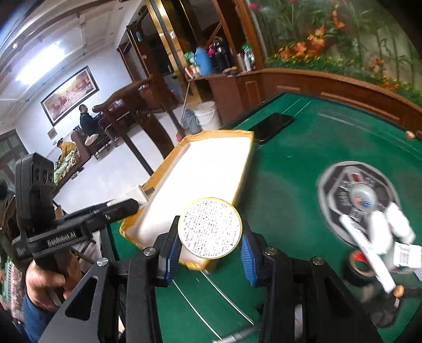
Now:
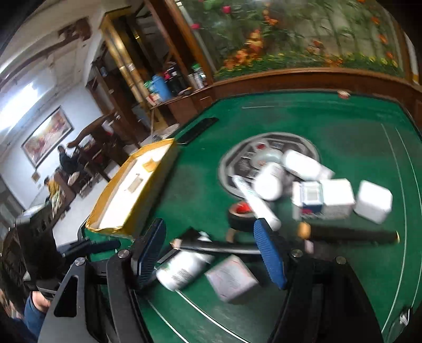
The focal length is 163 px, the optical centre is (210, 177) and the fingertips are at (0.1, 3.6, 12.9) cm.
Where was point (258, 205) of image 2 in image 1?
[380, 265]
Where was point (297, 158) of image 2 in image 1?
[397, 213]
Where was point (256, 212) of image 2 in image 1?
[378, 274]
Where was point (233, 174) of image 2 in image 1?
[334, 207]
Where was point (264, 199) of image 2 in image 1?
[378, 255]
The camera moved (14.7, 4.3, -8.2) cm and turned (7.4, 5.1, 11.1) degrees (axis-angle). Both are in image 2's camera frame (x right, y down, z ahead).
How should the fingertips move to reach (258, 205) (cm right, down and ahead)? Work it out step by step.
In image 1: (380, 265)
Lens distortion: too large to triangulate
Depth ~ 17.6 cm
Right of the camera ~ 5.5 cm
Down from the camera ~ 3.1 cm
From the fingertips = (right, down, depth) - fingertips = (5.5, 3.1, 17.6) - (0.1, 3.6, 12.9) = (5.4, -0.5, 4.7) cm
If I closed now, would that point be between the fingertips? no
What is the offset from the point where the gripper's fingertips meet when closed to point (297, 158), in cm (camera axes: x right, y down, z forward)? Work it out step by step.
In image 1: (397, 213)
Lens distortion: too large to triangulate
Depth ~ 21.4 cm
Right of the camera ~ 12.9 cm
Down from the camera ~ -2.9 cm
From the fingertips = (right, down, depth) - fingertips = (12.9, -2.9, 21.4) - (0.1, 3.6, 12.9) = (12.8, -6.5, 8.5) cm
If I closed now, would that point be between the fingertips? no
